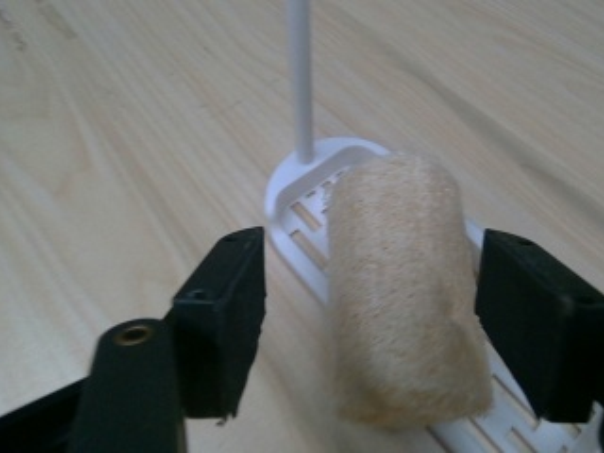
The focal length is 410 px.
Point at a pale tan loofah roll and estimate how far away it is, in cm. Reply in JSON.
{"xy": [414, 382], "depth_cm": 11.3}
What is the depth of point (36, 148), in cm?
20.1
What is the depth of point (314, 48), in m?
0.243
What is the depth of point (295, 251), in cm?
17.2
